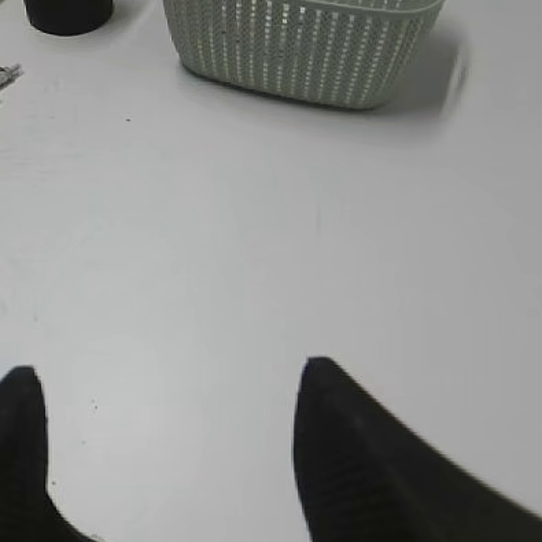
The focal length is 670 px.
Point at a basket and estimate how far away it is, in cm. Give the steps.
Pixel: (332, 36)
Edge pixels: (172, 37), (423, 37)
Size in the image = 423 - 172 = 251 px
True size ≈ 18.3 cm
Depth = focal length × true size / size in the image = 670 × 18.3 / 251 = 48.8 cm
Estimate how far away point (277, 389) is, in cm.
37.4
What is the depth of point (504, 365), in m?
0.378
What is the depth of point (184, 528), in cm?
33.2
